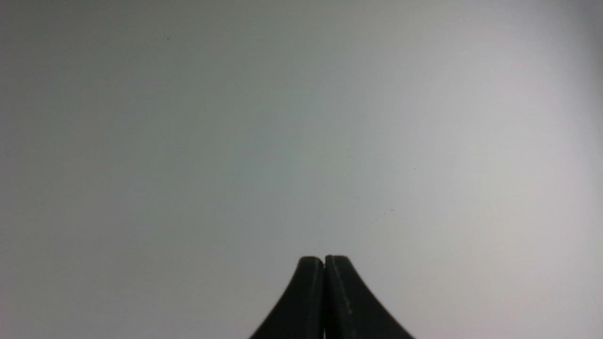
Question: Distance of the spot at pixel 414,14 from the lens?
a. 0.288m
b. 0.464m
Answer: b

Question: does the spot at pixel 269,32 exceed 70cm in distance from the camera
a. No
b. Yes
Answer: a

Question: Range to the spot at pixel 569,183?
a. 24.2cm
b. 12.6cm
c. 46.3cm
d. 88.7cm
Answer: c

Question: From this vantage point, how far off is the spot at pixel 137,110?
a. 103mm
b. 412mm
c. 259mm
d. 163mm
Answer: b

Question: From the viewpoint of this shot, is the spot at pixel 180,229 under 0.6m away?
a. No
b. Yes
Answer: b

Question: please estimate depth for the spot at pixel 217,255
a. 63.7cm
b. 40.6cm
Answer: b

